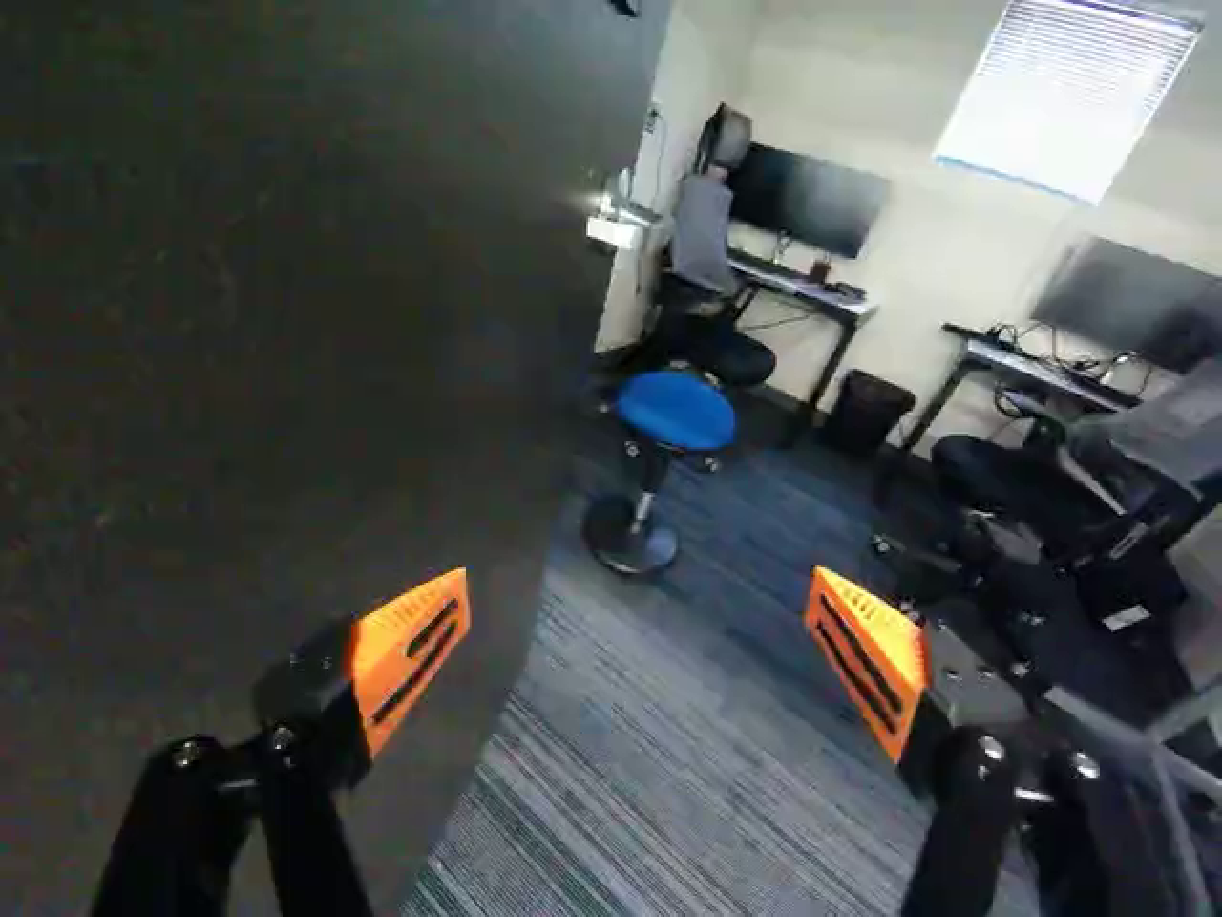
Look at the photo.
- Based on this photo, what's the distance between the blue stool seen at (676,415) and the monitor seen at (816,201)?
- I'd say 193 centimetres.
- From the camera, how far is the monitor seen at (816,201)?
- That's 234 centimetres.
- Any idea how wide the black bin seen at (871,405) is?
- About 30 centimetres.
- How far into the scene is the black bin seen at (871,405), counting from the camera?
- Roughly 240 centimetres from the viewpoint.
